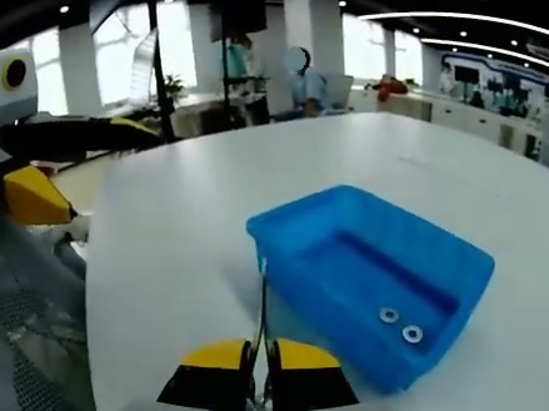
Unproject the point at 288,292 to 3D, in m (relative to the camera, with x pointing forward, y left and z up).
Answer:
(0.191, -0.011, -0.065)

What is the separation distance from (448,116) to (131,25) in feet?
14.396

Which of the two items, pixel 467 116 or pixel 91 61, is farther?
pixel 91 61

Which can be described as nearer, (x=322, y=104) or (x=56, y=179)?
(x=322, y=104)

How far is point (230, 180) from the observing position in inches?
16.79

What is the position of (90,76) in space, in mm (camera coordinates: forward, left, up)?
(2962, 2755, 2003)

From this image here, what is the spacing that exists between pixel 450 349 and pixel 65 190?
361.4 cm

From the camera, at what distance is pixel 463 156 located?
21.07 inches

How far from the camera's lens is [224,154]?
560mm

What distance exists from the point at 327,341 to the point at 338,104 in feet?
7.544

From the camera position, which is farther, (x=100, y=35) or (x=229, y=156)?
(x=100, y=35)

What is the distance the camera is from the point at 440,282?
0.182 meters

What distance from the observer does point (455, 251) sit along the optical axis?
6.69 inches

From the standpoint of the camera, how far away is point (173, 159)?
0.561 meters

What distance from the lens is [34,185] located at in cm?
8.8

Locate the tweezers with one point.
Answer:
(261, 312)

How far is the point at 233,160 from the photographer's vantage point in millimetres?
517

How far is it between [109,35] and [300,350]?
4577 millimetres
